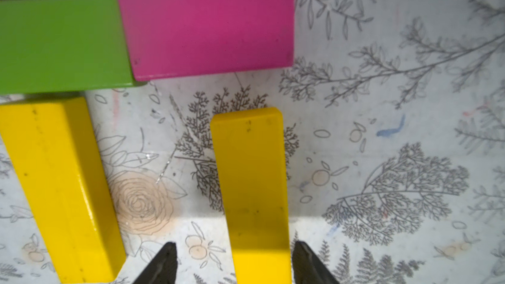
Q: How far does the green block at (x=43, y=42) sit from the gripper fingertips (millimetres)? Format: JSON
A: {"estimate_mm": 111}
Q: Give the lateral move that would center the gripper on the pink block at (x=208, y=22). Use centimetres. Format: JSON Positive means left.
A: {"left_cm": 1}
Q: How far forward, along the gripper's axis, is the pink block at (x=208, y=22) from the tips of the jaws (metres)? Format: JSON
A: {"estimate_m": 0.02}
